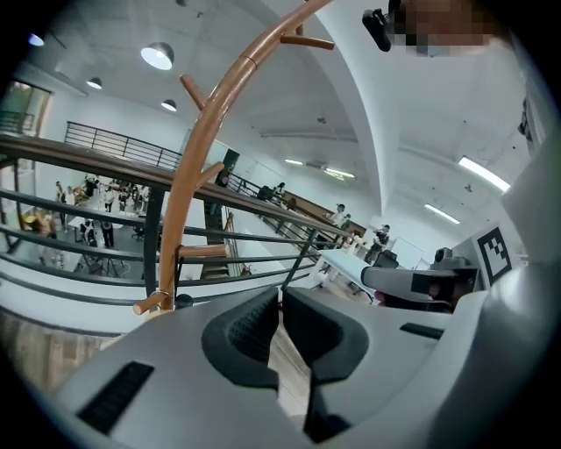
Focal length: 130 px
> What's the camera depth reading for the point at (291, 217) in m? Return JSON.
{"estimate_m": 1.07}
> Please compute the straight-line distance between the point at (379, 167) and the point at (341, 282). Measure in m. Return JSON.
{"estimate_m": 2.51}
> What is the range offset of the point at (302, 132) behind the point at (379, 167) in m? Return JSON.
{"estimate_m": 2.25}
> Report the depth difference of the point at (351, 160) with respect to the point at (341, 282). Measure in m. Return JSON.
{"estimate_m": 1.52}
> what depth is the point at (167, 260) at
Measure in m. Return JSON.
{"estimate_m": 0.19}
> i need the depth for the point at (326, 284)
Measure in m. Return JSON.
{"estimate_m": 2.37}
